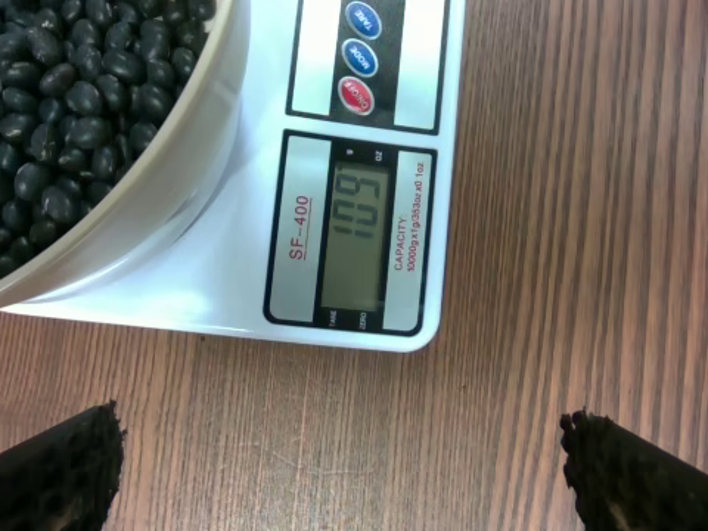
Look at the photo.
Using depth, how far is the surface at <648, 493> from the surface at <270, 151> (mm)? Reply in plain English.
Between the surface at <648, 493> and the surface at <270, 151>, the distance is 140 millimeters.

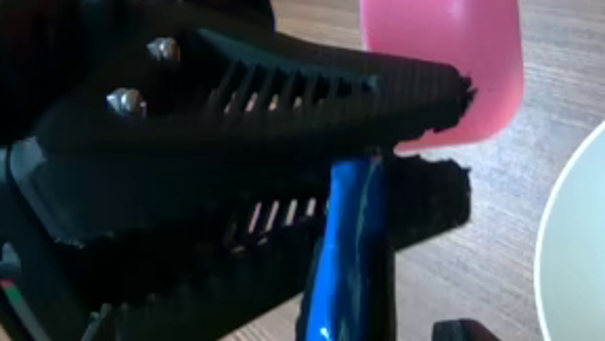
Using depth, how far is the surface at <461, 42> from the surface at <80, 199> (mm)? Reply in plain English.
Between the surface at <461, 42> and the surface at <80, 199>, the distance is 88 millimeters.

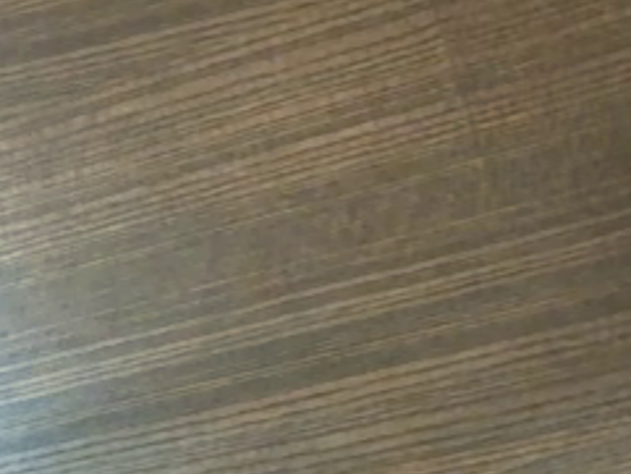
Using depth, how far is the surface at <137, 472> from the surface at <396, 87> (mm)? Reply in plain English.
Between the surface at <137, 472> and the surface at <396, 87>, the distance is 143 millimeters.

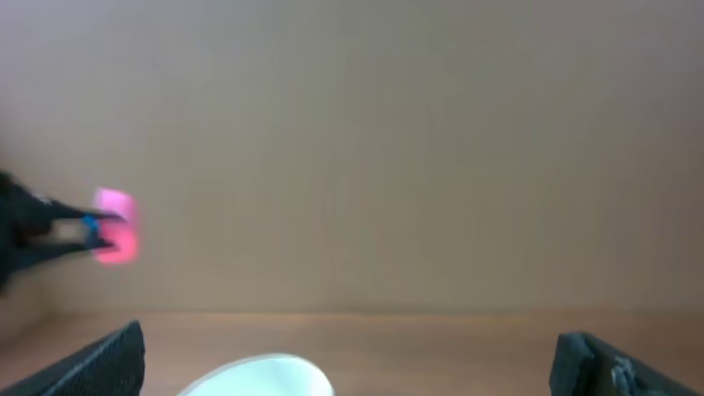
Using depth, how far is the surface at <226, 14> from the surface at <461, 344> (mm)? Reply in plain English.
Between the surface at <226, 14> and the surface at <461, 344>, the distance is 570 millimeters.

